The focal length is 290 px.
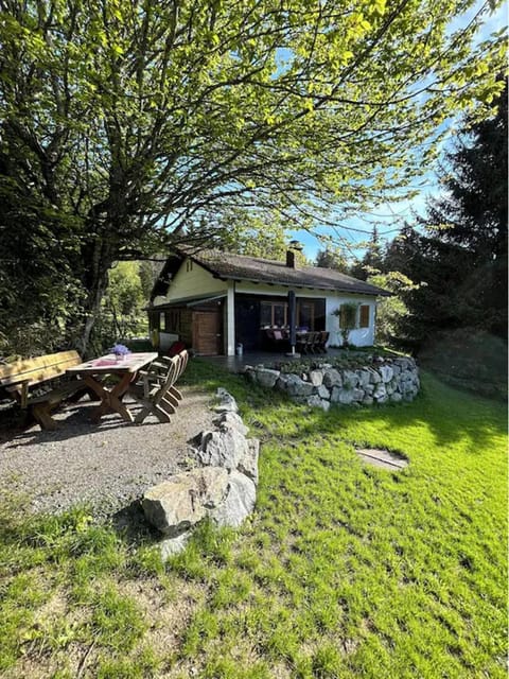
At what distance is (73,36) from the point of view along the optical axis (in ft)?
13.1

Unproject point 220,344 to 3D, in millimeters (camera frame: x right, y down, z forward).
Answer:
(-1286, 178, 10820)

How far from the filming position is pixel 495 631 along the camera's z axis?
8.54ft

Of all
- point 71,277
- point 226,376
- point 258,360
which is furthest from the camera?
point 258,360

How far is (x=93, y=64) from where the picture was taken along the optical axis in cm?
371

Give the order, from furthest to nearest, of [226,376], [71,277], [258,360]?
[258,360] > [226,376] > [71,277]

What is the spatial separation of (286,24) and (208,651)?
603 centimetres

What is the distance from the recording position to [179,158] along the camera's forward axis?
5.77 meters

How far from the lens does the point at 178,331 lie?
12758 mm

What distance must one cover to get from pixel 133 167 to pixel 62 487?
4.98m

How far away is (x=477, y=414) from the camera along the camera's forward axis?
8.90 m

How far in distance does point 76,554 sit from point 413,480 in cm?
457

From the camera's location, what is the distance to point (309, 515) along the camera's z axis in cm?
340

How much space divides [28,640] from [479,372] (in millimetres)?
16285

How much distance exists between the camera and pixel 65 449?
134 inches

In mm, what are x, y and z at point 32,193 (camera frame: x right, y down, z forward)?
(-3857, -2531, 5035)

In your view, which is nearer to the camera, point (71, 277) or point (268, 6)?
point (268, 6)

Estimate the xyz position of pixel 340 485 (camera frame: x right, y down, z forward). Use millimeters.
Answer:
(1224, 2066, 4109)

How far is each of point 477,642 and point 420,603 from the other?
0.46m

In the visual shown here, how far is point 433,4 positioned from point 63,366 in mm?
6791

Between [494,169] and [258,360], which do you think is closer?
[258,360]

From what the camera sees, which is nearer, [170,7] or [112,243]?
[170,7]

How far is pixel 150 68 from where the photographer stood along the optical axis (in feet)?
14.4
